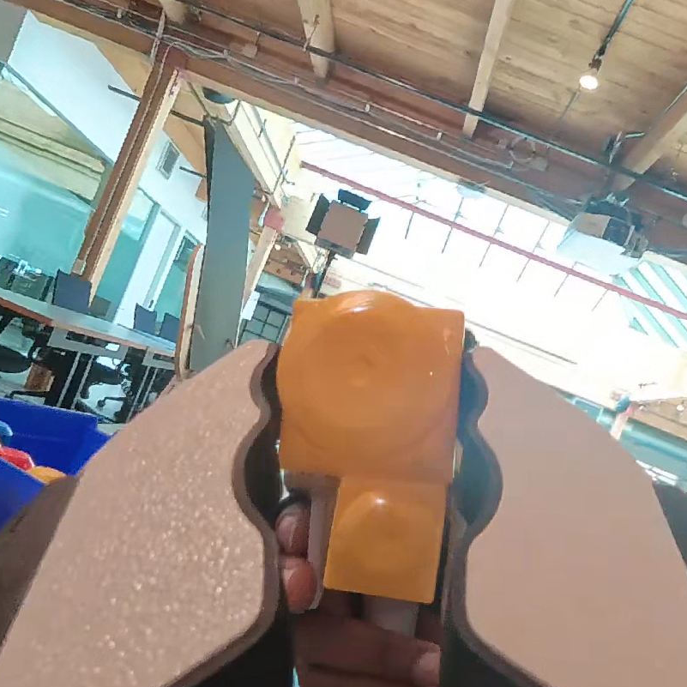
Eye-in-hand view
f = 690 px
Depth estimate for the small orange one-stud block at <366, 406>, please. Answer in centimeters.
Depth: 11.5 centimeters.
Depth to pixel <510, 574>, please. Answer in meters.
Looks like 0.076 meters.
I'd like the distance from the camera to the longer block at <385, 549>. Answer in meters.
It's 0.124 meters away.
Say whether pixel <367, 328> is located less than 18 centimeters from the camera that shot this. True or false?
True
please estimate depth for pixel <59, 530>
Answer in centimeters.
Looks like 8.3 centimeters.
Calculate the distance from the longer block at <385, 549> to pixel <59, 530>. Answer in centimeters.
6.0 centimeters or so.
